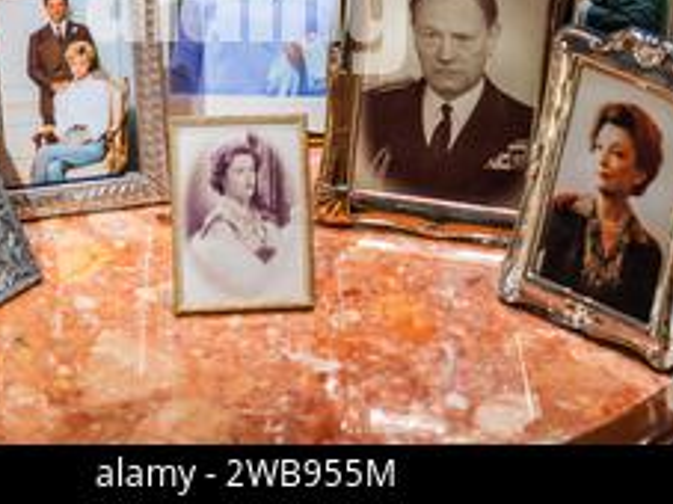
Judge whether the photo of woman with dark hair near (609, 217) lies more than 4 metres away from the camera. (Y/N) N
What's the range from the camera to point (638, 351)? Give it in m. Tell me briefly. Roughly 2.13 metres.
Could you estimate how far the black and white portrait photo near (455, 78) is from the camera? Give it in m. Tell me briefly. Maybe 2.27 metres.
Can you estimate how far the black and white portrait photo near (455, 78) is from the photo of woman with dark hair near (609, 217)? Give it in m. Tell me briefly. They're about 0.18 metres apart.
What is the depth value of point (283, 366)? Give it in m. Tell me briefly. 2.13 metres from the camera.
What depth would a depth sensor at the camera report for point (463, 45)? Give it in m. Tell me briefly. It's roughly 2.27 metres from the lens.
